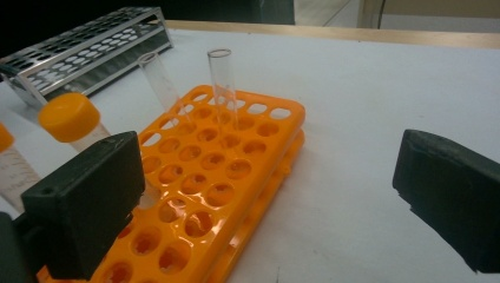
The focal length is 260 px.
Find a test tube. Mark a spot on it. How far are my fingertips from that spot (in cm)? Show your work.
Where the fingertips would meet: pixel (269, 156), depth ~ 11.2 cm
Test tube: pixel (219, 56), depth ~ 15.8 cm
Ahead = object depth - fingertip depth = 15.8 - 11.2 = 4.6 cm
Right of the fingertips ~ -2.7 cm
Down from the fingertips ~ -5.9 cm
Straight-line distance = sqrt(ahead**2 + right**2 + down**2) = sqrt(4.6**2 + (-2.7)**2 + (-5.9)**2) = 8.0 cm
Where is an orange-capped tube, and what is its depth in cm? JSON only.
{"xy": [68, 114], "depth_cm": 10.4}
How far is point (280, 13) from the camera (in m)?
1.883
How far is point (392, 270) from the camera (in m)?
0.160
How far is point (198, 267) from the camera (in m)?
0.134
